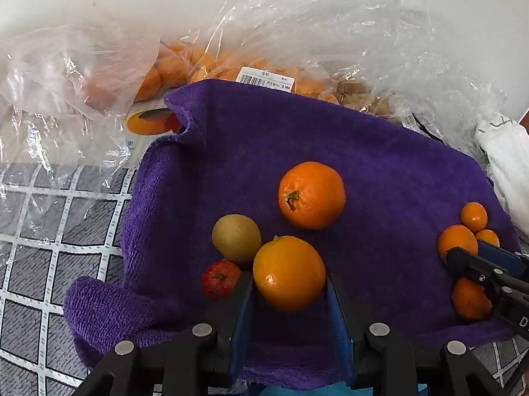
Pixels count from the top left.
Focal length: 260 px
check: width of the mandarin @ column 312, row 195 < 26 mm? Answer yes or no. no
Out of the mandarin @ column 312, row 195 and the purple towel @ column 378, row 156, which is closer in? It looks like the mandarin is nearer.
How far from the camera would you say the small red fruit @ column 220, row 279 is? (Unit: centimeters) Somewhere near 12 cm.
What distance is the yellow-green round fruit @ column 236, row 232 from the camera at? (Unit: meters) About 0.13 m from the camera.
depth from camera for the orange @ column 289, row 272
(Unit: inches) About 4 in.
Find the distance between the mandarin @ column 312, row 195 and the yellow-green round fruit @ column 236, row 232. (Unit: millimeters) I'd say 48 mm.
